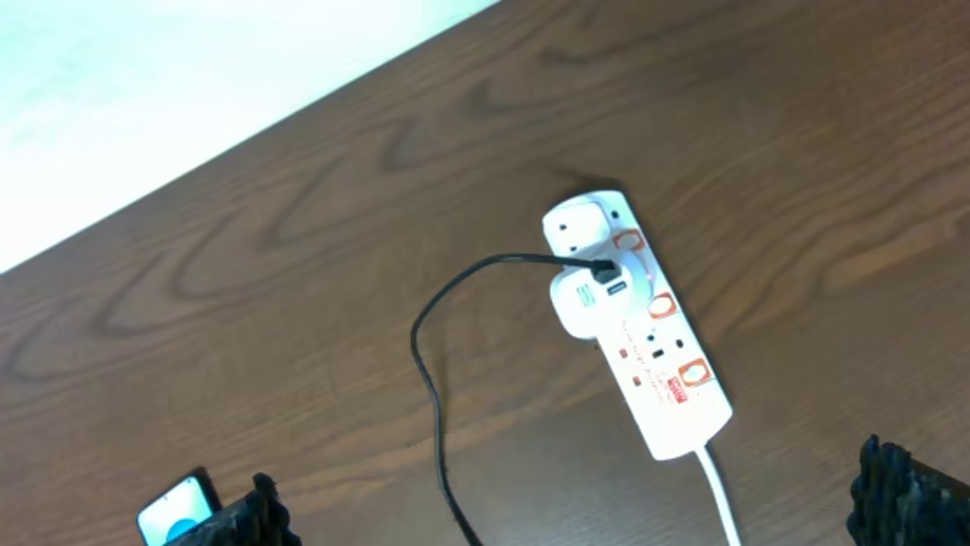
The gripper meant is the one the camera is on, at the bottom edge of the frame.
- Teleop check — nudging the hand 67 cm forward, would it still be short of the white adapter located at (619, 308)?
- No.
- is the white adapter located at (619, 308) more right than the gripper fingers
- Yes.
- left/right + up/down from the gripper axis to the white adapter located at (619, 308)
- 4.3 cm right, then 8.9 cm down.
